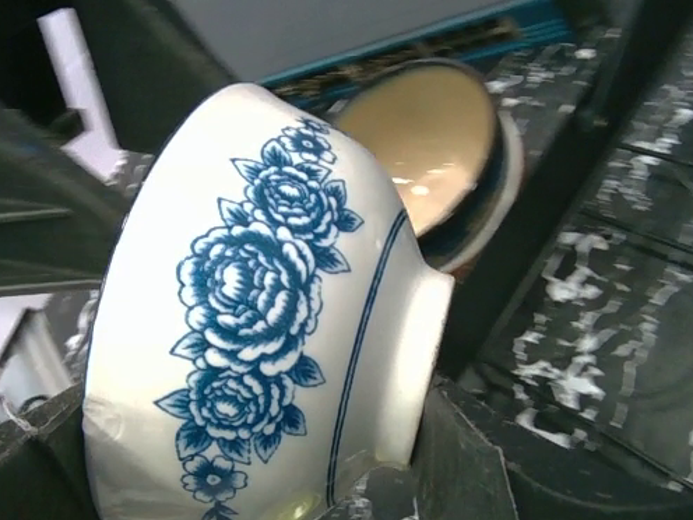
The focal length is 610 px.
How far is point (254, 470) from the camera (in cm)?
11.3
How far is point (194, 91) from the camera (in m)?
0.20
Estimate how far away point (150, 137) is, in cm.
22.3
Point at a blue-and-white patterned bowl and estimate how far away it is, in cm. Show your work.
Location: (270, 313)
Endpoints: (102, 292), (430, 374)
Apparent size = sqrt((430 - 102)^2 + (374 - 292)^2) = 338 px
Real size ≈ 6.5 cm
Distance = focal length * real size / apparent size = 610 * 6.5 / 338 = 11.7 cm
